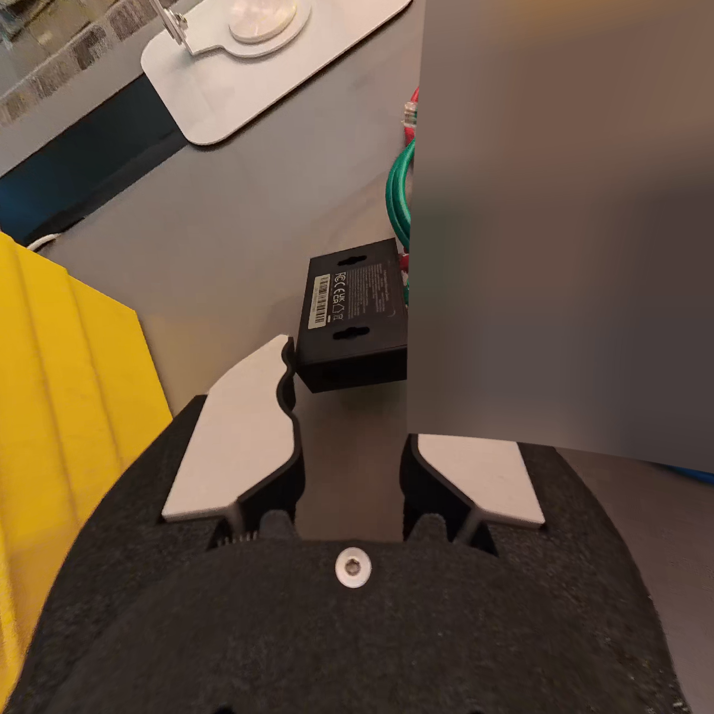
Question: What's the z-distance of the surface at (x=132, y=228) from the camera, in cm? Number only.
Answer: 24.5

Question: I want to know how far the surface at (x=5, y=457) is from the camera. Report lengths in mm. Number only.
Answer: 98

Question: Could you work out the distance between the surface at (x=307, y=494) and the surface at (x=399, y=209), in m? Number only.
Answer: 0.164

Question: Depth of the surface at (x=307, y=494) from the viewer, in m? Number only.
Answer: 0.173

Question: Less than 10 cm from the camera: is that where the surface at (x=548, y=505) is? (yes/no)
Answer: yes

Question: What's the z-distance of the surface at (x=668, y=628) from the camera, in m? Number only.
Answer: 0.131

